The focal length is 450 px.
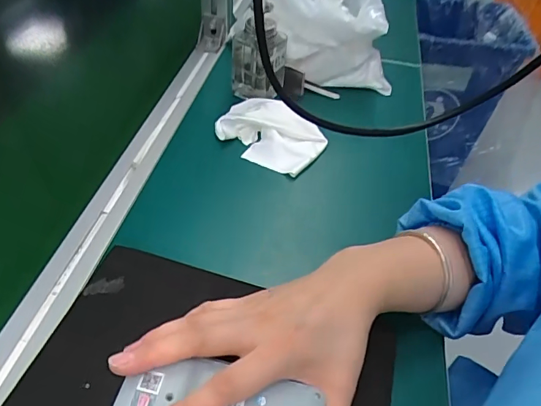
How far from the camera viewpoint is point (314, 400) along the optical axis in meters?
0.282

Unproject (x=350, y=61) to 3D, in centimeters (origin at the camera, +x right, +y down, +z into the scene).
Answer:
(10.3, -18.3, 58.6)

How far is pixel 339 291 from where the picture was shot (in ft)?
1.016

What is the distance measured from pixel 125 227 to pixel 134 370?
0.684 feet

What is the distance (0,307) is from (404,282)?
57.9 centimetres

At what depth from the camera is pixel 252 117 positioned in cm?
52.0

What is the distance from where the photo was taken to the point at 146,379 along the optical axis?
271 mm

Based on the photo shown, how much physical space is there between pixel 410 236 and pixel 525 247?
8.2cm

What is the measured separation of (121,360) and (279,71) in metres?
0.417

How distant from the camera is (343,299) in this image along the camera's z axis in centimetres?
30.7

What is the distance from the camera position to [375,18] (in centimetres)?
56.9

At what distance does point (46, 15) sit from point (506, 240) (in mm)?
2790

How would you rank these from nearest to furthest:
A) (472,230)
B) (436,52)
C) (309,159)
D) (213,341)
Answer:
(213,341), (472,230), (309,159), (436,52)

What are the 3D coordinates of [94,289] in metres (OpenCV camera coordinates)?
(-0.141, 0.069, 0.363)

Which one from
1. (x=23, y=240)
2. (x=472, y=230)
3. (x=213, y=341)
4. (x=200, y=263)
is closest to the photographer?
(x=213, y=341)

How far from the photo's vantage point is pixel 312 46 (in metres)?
0.566

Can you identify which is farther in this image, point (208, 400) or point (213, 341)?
point (213, 341)

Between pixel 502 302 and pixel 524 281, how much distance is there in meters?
0.022

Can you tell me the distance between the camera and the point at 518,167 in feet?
4.871

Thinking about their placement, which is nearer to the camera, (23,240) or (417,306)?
(417,306)

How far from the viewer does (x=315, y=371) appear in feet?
0.938

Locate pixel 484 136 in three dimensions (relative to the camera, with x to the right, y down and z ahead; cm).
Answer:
(57.8, -17.9, 123.1)
